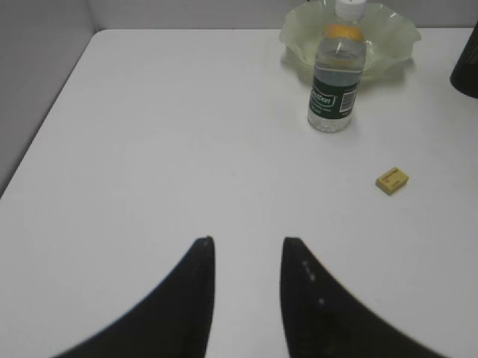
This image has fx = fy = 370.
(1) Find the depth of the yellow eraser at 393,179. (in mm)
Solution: about 431 mm
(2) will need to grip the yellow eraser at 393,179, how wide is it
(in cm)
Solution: about 2.2 cm
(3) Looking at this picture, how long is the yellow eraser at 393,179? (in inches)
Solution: about 1.3 in
